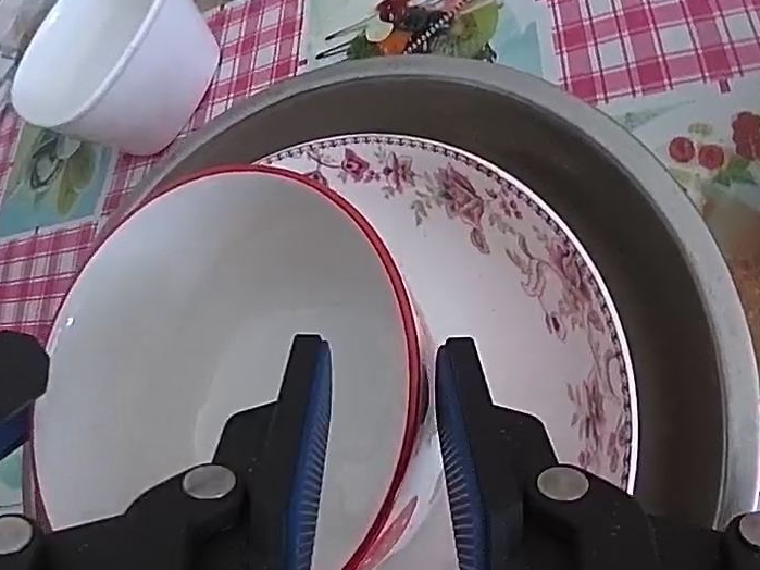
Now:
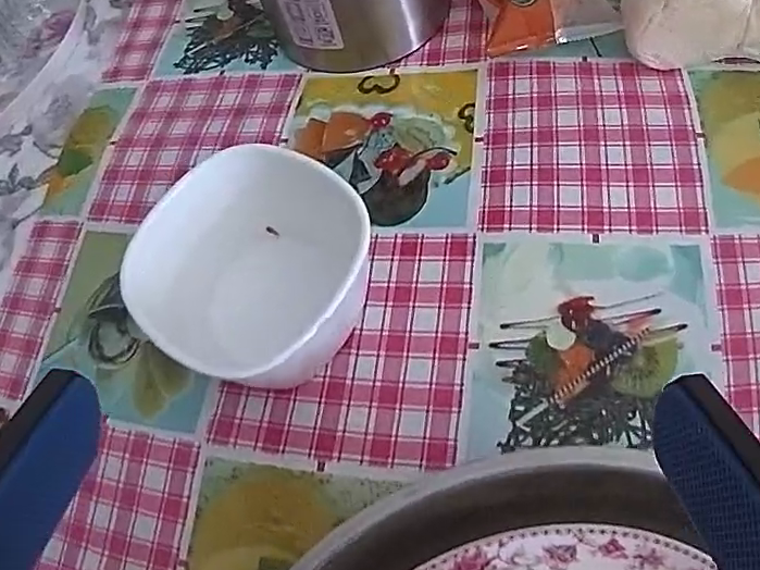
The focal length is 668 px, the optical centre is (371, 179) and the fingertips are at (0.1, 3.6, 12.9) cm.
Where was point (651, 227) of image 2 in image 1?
out of view
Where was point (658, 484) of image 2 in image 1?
[395, 87]
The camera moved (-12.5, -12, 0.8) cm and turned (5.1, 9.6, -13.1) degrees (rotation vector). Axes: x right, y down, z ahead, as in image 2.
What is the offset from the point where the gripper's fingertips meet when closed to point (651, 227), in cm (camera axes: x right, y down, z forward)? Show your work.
Same point in image 1: out of view, so can't triangulate
Depth by eye ≈ 32.3 cm
Right of the camera ≈ 14.5 cm
Down from the camera ≈ 2.5 cm
From the fingertips = (right, down, depth) − fingertips = (14.5, 2.5, 32.3) − (0.1, 3.6, 12.9) = (14.4, -1.1, 19.4) cm
Would closing now pinch that exact spot? no
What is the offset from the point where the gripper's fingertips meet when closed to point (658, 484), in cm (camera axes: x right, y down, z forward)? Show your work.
Same point in image 1: (395, 87)
Lens distortion: too large to triangulate
Depth by eye ≈ 20.3 cm
Right of the camera ≈ 10.1 cm
Down from the camera ≈ 10.8 cm
From the fingertips = (right, down, depth) − fingertips = (10.1, 10.8, 20.3) − (0.1, 3.6, 12.9) = (10.0, 7.2, 7.4) cm
Would closing now pinch that exact spot? no
